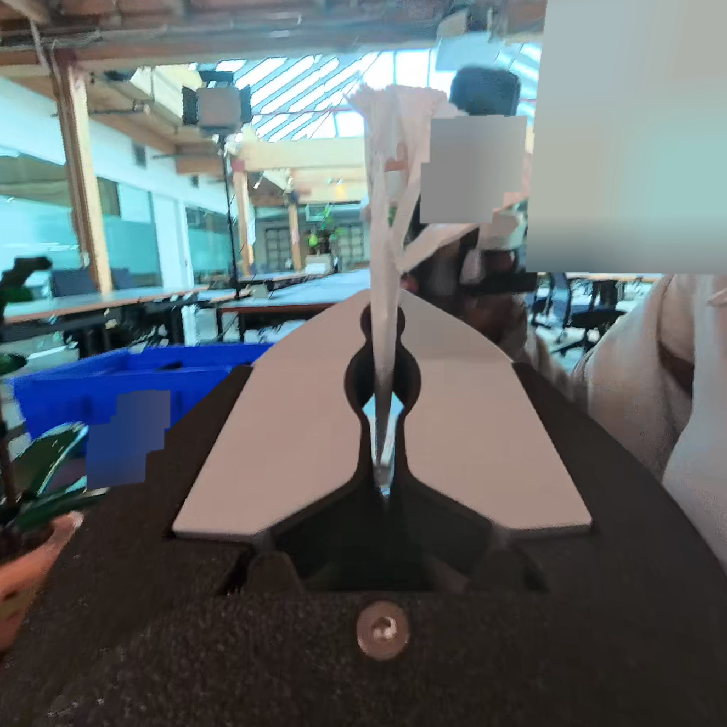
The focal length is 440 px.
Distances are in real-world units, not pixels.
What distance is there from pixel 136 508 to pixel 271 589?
26mm

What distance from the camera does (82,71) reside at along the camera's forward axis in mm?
4101

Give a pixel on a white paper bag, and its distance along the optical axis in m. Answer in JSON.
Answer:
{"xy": [390, 196], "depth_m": 0.099}

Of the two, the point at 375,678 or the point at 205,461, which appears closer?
the point at 375,678

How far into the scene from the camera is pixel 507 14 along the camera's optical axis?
11.760ft

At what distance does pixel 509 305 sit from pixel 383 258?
188 mm

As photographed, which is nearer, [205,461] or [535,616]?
[535,616]

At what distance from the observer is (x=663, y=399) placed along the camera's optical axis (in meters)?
0.36

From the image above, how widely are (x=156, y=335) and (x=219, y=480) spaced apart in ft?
15.76

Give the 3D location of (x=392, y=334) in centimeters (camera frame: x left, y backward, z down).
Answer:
(-0.7, -10.2, -0.8)

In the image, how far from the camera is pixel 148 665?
5.2 centimetres

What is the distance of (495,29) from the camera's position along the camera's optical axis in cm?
314.2

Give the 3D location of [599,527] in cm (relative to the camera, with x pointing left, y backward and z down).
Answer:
(-3.4, -6.5, 2.3)

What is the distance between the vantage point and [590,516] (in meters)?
0.07

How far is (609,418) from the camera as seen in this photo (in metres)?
0.40

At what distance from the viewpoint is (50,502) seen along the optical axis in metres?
0.25
